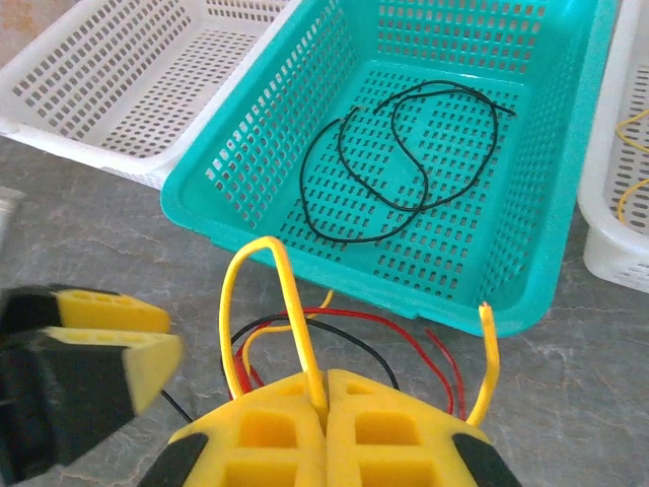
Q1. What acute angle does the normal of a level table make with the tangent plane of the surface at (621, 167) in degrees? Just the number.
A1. 87

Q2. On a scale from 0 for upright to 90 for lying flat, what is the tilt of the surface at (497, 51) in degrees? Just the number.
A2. 9

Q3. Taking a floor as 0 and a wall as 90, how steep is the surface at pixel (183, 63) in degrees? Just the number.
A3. 1

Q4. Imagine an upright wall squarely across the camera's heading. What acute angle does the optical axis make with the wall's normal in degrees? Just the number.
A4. 60

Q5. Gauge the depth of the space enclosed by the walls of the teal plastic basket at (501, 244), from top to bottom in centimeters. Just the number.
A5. 10.5

